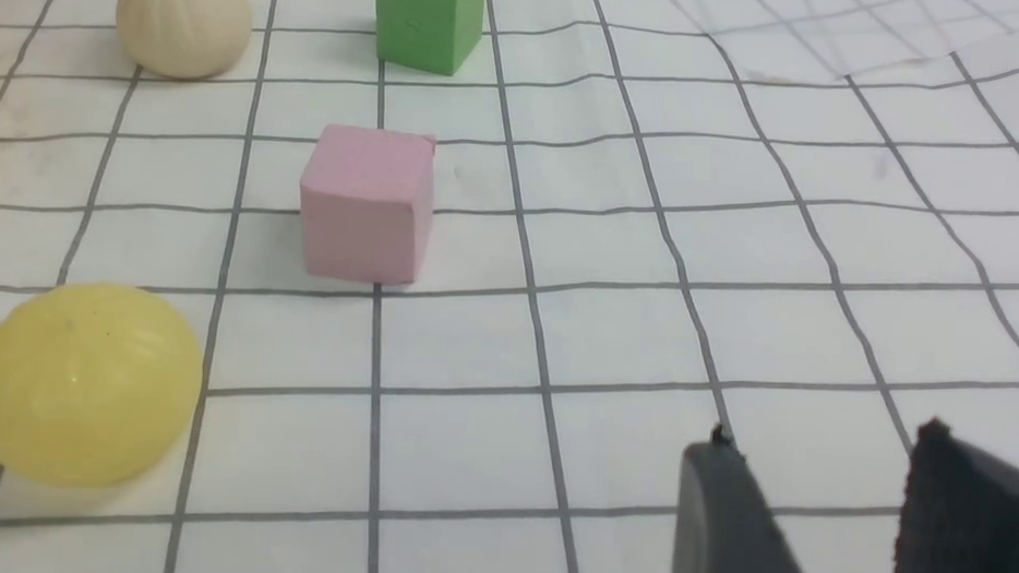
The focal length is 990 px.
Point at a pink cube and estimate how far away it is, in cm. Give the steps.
Pixel: (367, 178)
Edges: (356, 281), (374, 130)
Size in the image = sqrt((374 - 356)^2 + (281 - 130)^2) = 152 px
Actual size ≈ 4.7 cm
Distance from the camera = focal length * actual size / size in the image = 990 * 4.7 / 152 = 30.6 cm
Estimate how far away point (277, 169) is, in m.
0.352
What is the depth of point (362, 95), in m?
0.389
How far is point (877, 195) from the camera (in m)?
0.347
